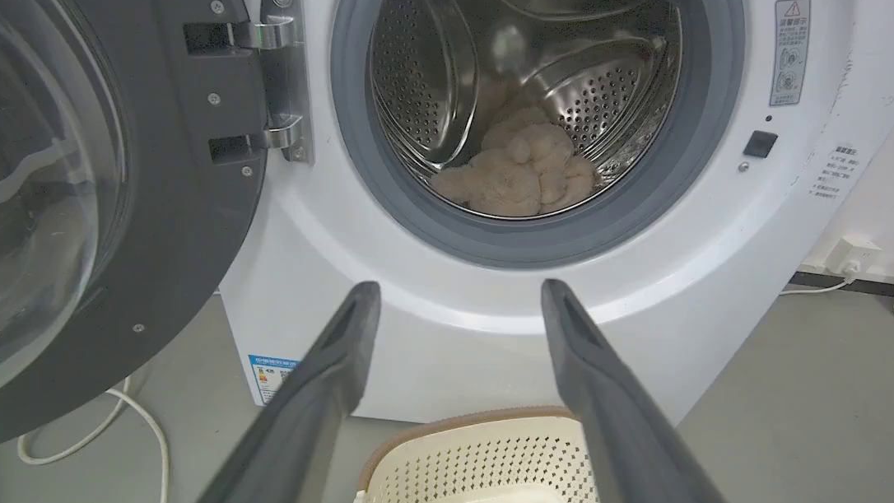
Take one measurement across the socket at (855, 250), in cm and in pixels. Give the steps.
True span ≈ 10.7 cm
Edges: (840, 274), (864, 238)
Apparent span = √((864 − 840)² + (274 − 238)²) = 43 px
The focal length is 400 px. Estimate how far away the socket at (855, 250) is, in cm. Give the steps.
Distance = focal length × true span / apparent span = 400 × 10.7 / 43 = 99.5 cm
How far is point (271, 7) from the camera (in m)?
0.297
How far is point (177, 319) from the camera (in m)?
0.332
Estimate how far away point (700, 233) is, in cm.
40.3
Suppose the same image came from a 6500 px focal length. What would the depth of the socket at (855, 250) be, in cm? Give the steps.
Distance = focal length × true span / apparent span = 6500 × 10.7 / 43 = 1617.4 cm
